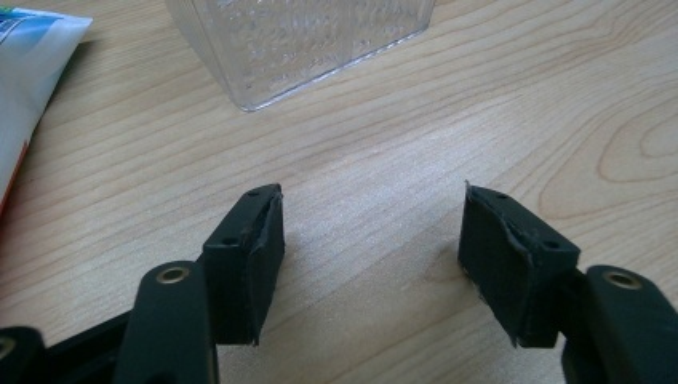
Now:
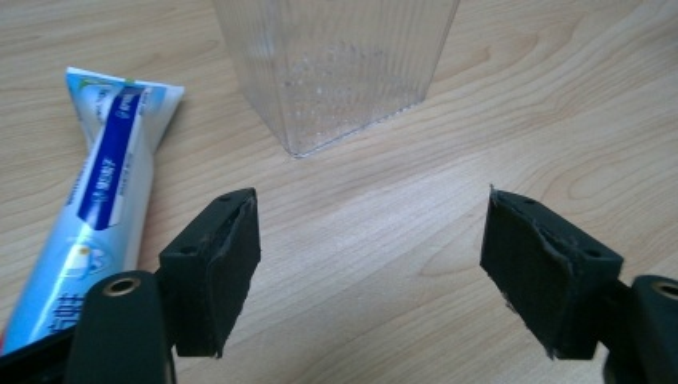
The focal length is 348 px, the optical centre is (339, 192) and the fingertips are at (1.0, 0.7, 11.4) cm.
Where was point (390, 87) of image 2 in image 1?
[378, 13]
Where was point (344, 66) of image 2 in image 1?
out of view
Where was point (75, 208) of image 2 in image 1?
out of view
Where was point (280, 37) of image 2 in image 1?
out of view
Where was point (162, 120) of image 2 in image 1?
[47, 64]
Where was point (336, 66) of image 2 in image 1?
out of view
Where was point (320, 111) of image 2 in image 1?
[279, 48]
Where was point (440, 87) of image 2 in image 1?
[449, 10]
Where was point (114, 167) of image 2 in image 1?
out of view
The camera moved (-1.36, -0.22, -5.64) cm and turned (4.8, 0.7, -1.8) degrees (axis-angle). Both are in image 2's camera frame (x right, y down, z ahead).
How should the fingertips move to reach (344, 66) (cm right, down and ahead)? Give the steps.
In image 1: out of view, so can't triangulate
Estimated depth ≈ 16.1 cm
Right of the camera = (x - centre x) * depth / focal length = (344 - 339) * 16.1 / 348 = 0.2 cm
Down from the camera = (y - centre y) * depth / focal length = (66 - 192) * 16.1 / 348 = -5.8 cm
Offset = (right, down, depth) - fingertips = (0.2, -5.8, 16.1) - (1.0, 0.7, 11.4) = (-0.8, -6.5, 4.7) cm
Between the fingers? no
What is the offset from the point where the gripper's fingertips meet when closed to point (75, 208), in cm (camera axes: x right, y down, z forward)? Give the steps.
In image 1: out of view, so can't triangulate
Estimated depth ≈ 12.8 cm
Right of the camera = (x - centre x) * depth / focal length = (75 - 339) * 12.8 / 348 = -9.7 cm
Down from the camera = (y - centre y) * depth / focal length = (208 - 192) * 12.8 / 348 = 0.6 cm
Offset = (right, down, depth) - fingertips = (-9.7, 0.6, 12.8) - (1.0, 0.7, 11.4) = (-10.7, -0.1, 1.4) cm
Between the fingers? no
